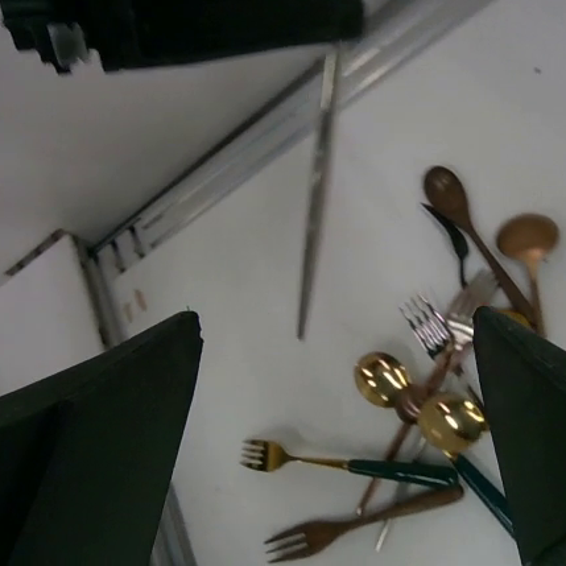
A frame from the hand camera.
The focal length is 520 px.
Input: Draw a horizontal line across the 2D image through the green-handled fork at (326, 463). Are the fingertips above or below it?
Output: above
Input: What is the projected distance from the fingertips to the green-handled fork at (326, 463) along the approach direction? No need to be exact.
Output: roughly 6 centimetres
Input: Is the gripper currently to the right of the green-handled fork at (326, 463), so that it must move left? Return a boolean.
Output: true
